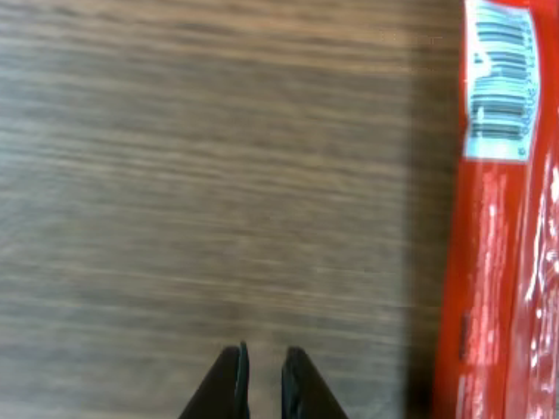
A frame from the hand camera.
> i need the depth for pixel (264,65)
~10.7 cm
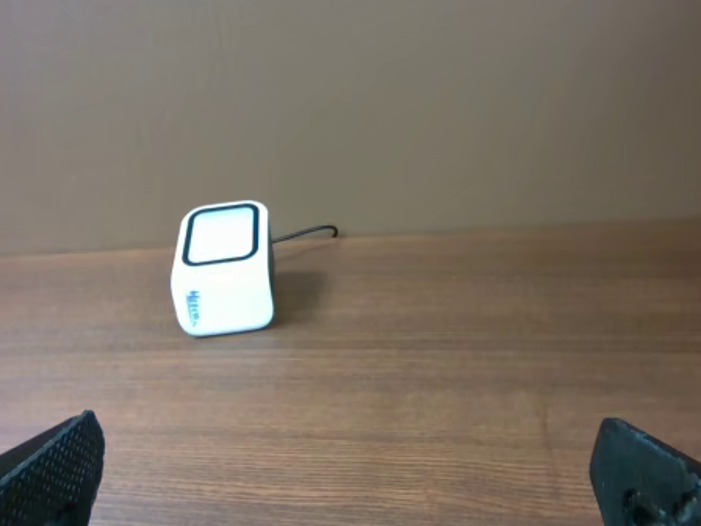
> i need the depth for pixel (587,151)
~55.9 cm
